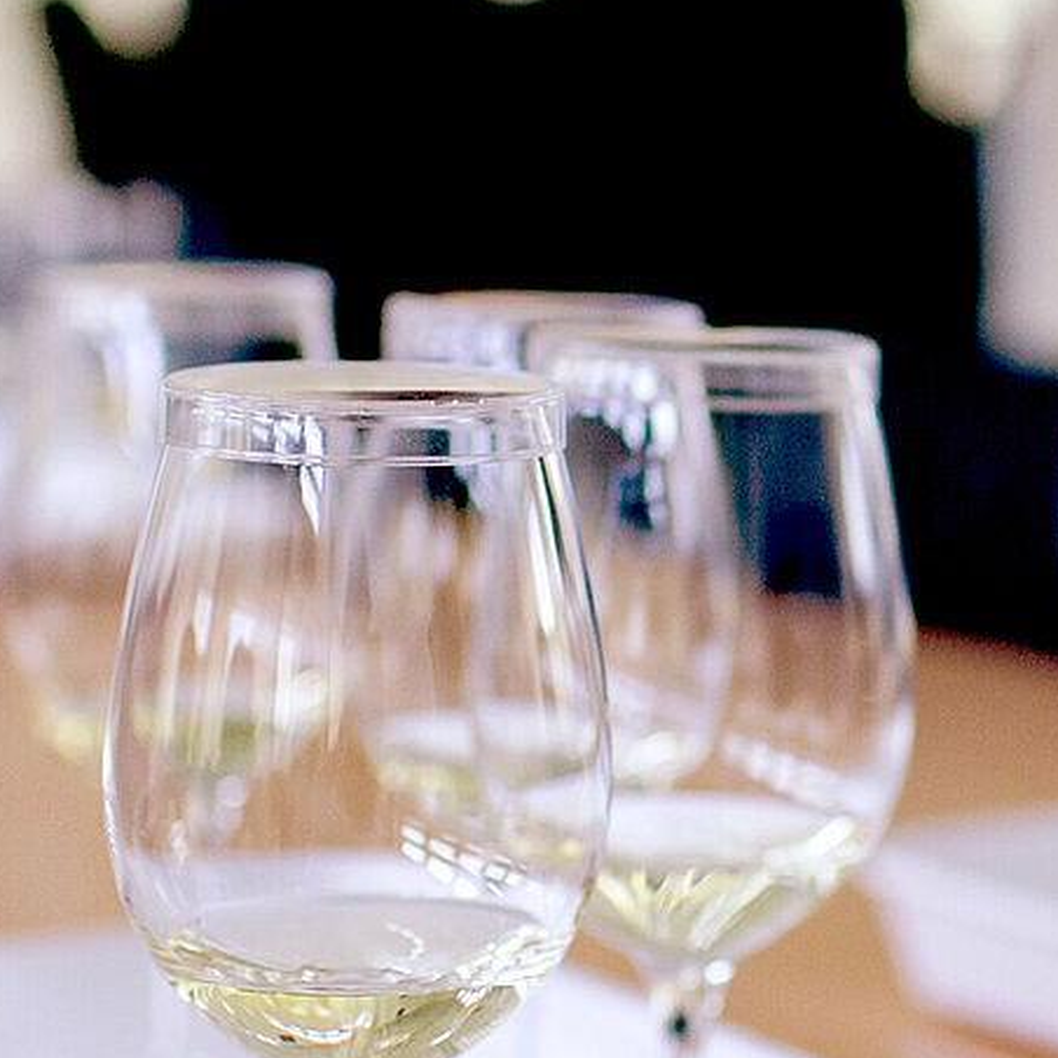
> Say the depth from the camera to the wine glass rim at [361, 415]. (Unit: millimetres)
About 662 millimetres.
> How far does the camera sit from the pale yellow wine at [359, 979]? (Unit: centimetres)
Its depth is about 66.9 centimetres.
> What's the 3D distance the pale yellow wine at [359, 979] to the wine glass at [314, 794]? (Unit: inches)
About 1.1 inches apart.
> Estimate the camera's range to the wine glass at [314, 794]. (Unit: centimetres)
Somewhere near 66.3 centimetres.
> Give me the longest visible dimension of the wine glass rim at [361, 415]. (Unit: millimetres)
Roughly 57 millimetres.
